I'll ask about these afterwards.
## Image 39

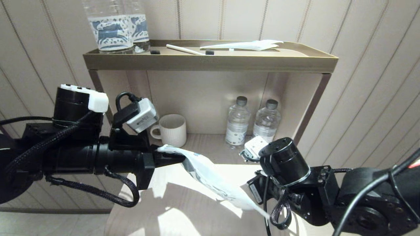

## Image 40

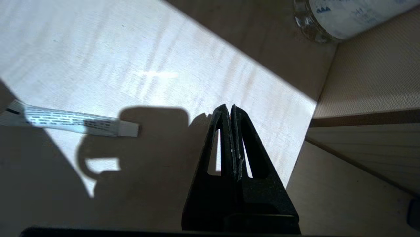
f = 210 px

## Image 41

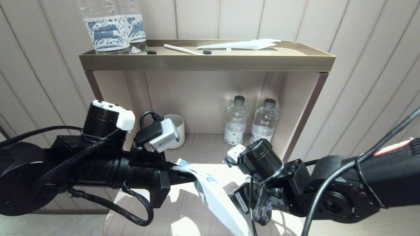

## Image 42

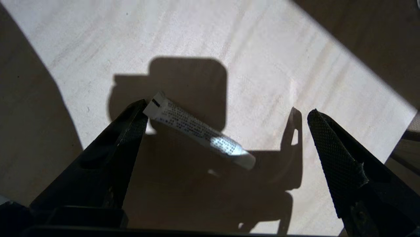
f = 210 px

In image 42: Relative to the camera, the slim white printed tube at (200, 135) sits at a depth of 5.2 inches.
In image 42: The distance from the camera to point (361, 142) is 6.2 inches.
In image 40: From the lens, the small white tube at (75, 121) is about 5.5 inches away.
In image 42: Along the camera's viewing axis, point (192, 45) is 5.1 inches out.
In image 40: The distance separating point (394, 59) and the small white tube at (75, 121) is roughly 8.9 inches.
